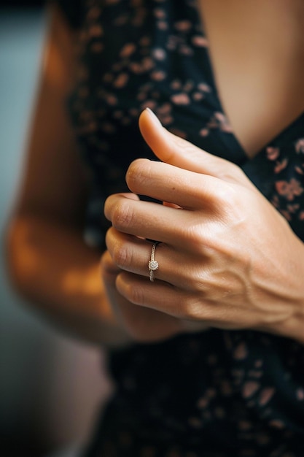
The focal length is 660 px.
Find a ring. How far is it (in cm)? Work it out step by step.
Position in the image: (152, 262)
Opposite edges: (151, 282), (154, 242)
Size in the image = sqrt((154 - 151)^2 + (282 - 242)^2) = 40 px
Real size ≈ 1.9 cm
Distance = focal length * real size / size in the image = 660 * 1.9 / 40 = 31.4 cm
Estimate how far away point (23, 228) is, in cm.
47.6
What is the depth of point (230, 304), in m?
0.33
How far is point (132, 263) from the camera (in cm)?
31.9
